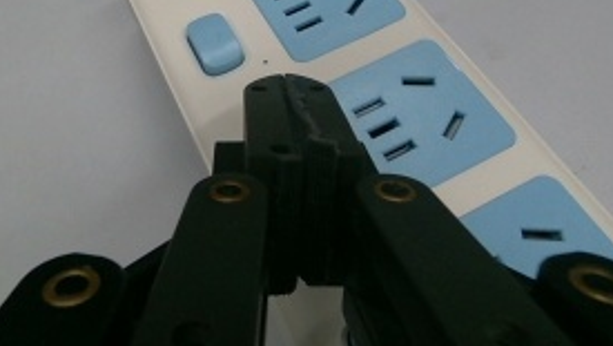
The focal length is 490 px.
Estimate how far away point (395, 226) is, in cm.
6.5
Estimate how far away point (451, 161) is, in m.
0.108
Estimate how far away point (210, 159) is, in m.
0.100
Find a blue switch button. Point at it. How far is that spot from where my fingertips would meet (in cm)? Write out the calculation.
Where the fingertips would meet: at (293, 122), depth ≈ 11.2 cm
Blue switch button: at (212, 39), depth ≈ 13.0 cm
Forward = object depth − fingertip depth = 13.0 − 11.2 = 1.8 cm
Right of the fingertips ≈ -2.0 cm
Down from the fingertips ≈ -2.2 cm
Distance = √(forward² + right² + down²) = √(1.8² + (-2.0)² + (-2.2)²) = 3.5 cm
